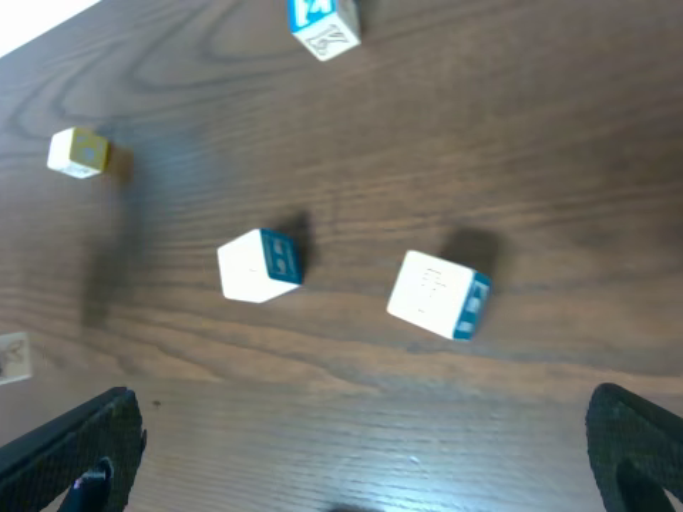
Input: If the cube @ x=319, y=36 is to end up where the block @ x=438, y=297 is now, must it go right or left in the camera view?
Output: right
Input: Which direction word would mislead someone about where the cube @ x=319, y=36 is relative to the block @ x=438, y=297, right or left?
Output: right
